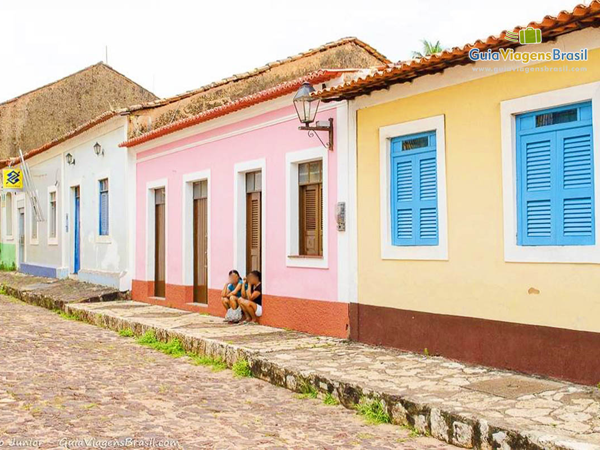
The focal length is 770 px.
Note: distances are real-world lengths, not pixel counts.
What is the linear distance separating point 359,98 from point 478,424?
4.94 metres

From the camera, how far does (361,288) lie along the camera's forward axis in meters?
9.42

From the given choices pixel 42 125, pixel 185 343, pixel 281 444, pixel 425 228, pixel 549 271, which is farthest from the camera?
pixel 42 125

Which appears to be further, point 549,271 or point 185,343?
point 185,343

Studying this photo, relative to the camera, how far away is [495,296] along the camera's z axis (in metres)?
7.55

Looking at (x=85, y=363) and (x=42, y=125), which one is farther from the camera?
(x=42, y=125)

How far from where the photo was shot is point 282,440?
5815 millimetres

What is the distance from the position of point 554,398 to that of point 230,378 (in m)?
3.69

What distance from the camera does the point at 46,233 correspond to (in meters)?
22.7

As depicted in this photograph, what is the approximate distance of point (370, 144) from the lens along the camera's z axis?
30.2 ft

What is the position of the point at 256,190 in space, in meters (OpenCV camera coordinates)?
(-0.68, -0.54, 11.90)

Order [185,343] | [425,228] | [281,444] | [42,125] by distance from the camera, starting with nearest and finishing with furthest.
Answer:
[281,444] → [425,228] → [185,343] → [42,125]

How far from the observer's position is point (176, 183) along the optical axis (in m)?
14.2

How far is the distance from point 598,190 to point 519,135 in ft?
3.49

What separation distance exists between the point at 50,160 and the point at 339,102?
47.8 ft

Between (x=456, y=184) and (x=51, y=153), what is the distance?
16.4m

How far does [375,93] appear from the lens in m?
9.12

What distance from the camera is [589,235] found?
667 cm

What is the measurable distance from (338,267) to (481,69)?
3247 millimetres

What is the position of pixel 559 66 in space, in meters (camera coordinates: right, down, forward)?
(2.32, -1.43, 6.91)

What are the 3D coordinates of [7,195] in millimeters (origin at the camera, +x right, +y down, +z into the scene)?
(-10521, -1063, 27362)

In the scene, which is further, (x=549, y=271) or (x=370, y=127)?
(x=370, y=127)

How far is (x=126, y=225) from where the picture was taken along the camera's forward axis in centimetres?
1617
